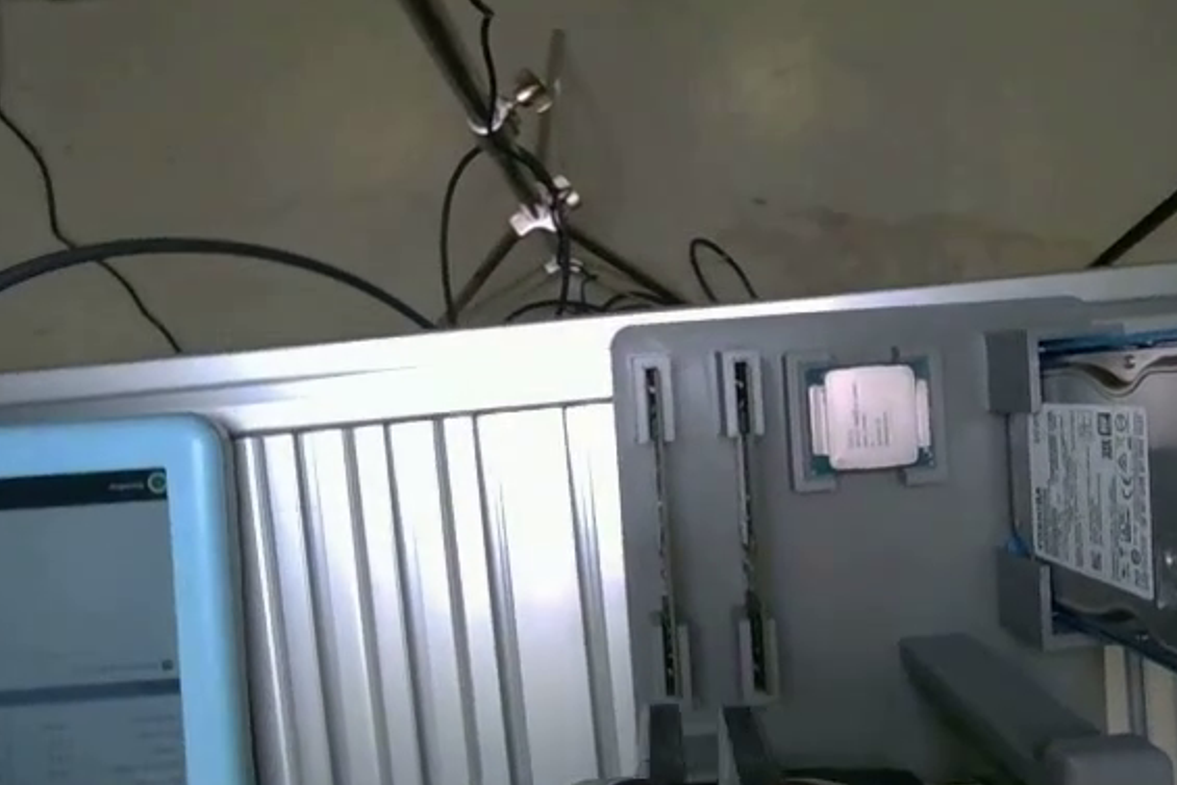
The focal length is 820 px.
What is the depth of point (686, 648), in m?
0.332
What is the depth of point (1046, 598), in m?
0.317
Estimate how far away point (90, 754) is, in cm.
32.7
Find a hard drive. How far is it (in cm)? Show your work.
Pixel: (1159, 517)
Endpoints: (1155, 345), (1162, 661)
Apparent size = √((1162 − 1155)² + (661 − 345)²) = 316 px
Actual size ≈ 10.1 cm
Distance = focal length × actual size ÷ apparent size = 820 × 10.1 ÷ 316 = 26.2 cm
